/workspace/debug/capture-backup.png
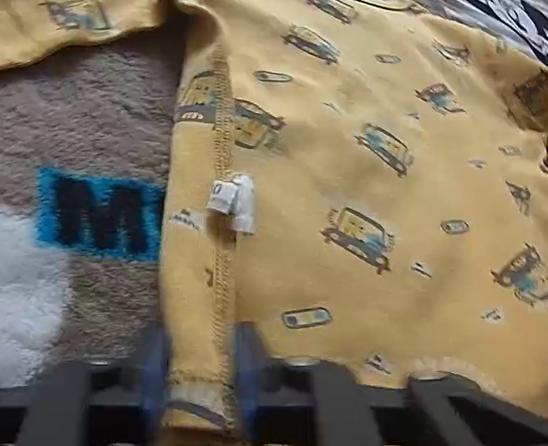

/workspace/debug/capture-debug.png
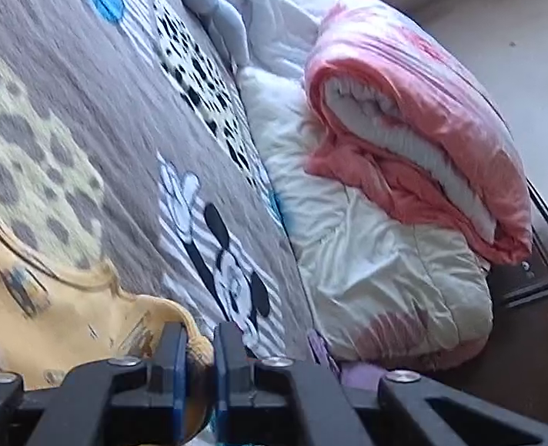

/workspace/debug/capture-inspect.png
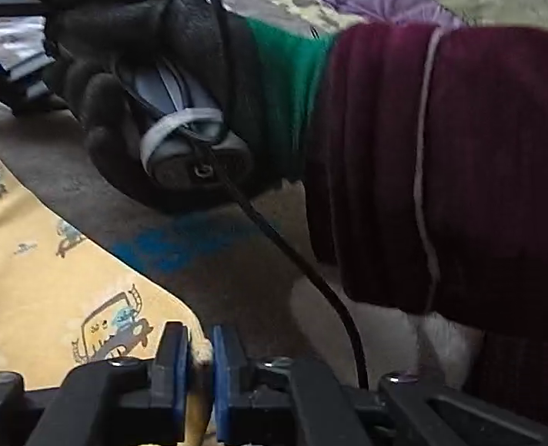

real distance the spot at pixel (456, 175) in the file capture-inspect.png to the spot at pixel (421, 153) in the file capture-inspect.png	0.6 in
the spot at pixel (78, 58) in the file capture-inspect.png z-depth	10.4 in
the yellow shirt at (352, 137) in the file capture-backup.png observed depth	10.5 in
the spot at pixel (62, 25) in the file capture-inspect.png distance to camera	10.5 in
